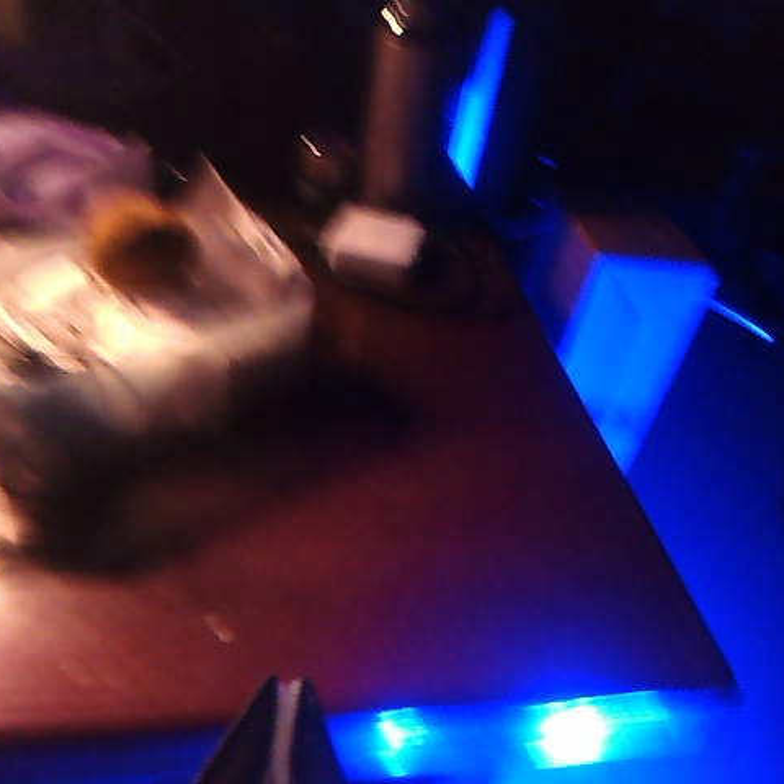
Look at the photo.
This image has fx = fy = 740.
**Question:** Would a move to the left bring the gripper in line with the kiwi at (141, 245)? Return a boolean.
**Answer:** true

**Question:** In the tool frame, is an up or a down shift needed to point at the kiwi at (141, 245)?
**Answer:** Move down.

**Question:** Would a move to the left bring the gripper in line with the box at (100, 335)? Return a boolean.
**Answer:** true

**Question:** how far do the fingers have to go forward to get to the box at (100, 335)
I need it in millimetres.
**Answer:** Approx. 363 millimetres.

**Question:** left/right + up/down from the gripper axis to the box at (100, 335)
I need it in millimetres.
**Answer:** The gripper should go 158 millimetres to the left and 116 millimetres down.

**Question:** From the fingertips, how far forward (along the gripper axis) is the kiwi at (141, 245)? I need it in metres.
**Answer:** The kiwi at (141, 245): 0.394 metres.

